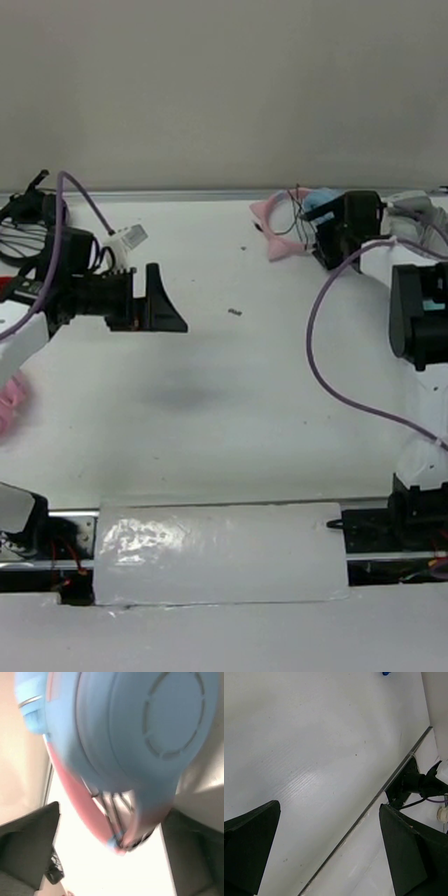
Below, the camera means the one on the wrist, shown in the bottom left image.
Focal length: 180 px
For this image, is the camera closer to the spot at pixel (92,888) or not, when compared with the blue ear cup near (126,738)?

No.

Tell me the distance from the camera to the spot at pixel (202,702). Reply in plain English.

The spot at pixel (202,702) lies at roughly 7.5 centimetres from the camera.

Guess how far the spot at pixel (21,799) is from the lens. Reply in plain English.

The spot at pixel (21,799) has a depth from the camera of 50.3 centimetres.

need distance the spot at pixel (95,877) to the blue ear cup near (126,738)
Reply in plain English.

The direct distance between the spot at pixel (95,877) and the blue ear cup near (126,738) works out to 35.4 centimetres.

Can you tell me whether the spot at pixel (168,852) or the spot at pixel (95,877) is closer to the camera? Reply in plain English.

Between the spot at pixel (95,877) and the spot at pixel (168,852), the nearer to the camera turns out to be the spot at pixel (168,852).

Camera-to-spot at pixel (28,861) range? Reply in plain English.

In camera coordinates, the spot at pixel (28,861) has a depth of 10.1 centimetres.

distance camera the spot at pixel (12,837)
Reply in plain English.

From the lens, the spot at pixel (12,837) is about 8.6 centimetres away.

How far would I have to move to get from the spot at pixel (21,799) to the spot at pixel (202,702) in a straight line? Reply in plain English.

Measured point to point, the spot at pixel (21,799) and the spot at pixel (202,702) are 51.9 centimetres apart.

